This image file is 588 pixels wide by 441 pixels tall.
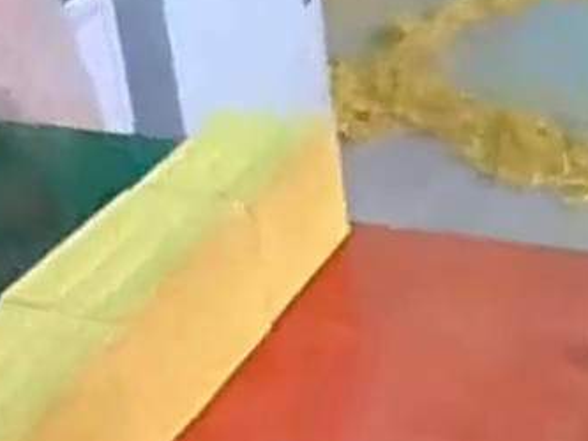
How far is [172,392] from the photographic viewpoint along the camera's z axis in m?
0.892

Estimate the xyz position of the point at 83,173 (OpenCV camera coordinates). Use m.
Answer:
(-0.284, -0.063, 1.770)

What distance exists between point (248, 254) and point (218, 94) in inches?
69.23

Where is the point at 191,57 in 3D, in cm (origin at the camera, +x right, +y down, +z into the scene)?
(-20.3, -32.6, 260.4)

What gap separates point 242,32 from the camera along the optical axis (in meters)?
2.774

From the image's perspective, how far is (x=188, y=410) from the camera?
907 mm

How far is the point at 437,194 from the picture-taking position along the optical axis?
97.88 inches

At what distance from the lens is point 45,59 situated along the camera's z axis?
65.73 inches

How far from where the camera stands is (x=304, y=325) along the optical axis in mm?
1022

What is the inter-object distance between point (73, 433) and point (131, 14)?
5.873 ft

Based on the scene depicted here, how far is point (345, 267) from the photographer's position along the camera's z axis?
43.56 inches

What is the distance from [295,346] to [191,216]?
0.438 feet

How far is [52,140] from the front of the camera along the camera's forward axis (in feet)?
5.673

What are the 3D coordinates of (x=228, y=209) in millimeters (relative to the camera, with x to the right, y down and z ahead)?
(-48, -8, 956)

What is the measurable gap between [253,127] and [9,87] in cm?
69.0

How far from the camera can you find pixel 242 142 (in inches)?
40.95

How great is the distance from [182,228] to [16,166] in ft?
2.719
